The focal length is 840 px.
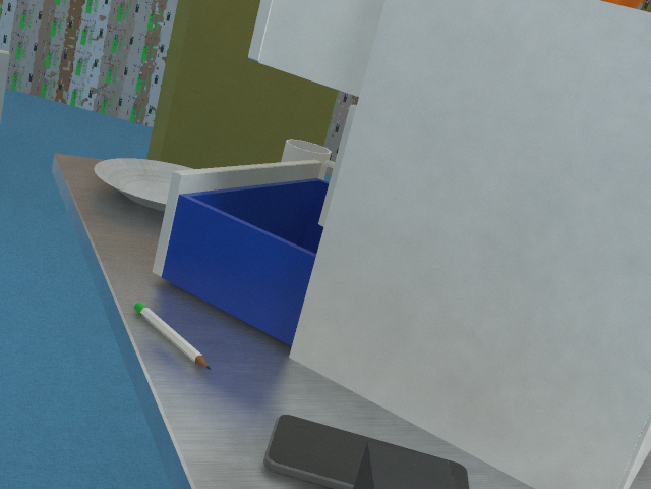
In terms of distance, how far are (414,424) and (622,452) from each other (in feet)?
0.577

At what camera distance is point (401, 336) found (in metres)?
0.734

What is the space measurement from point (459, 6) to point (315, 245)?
482 mm

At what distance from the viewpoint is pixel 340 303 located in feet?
2.502

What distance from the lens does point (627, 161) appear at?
618mm

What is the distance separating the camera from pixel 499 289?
2.236 ft

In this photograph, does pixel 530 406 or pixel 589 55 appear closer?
pixel 589 55

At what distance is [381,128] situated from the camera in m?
0.718

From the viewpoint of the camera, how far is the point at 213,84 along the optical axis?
2325 mm

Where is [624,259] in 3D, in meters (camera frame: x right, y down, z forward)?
(0.223, 0.011, 0.628)

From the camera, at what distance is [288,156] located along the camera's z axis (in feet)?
4.383

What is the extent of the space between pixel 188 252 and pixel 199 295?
0.047 metres

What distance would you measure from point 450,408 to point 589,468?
122mm

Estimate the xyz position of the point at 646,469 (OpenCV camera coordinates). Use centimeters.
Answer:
(29.5, 20.6, 77.3)

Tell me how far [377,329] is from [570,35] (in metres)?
0.294

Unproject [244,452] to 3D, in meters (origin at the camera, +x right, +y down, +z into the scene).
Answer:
(-0.061, 0.156, 0.627)

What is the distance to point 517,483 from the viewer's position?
68.9 centimetres

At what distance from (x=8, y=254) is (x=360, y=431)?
194.1 cm

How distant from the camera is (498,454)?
0.701 metres
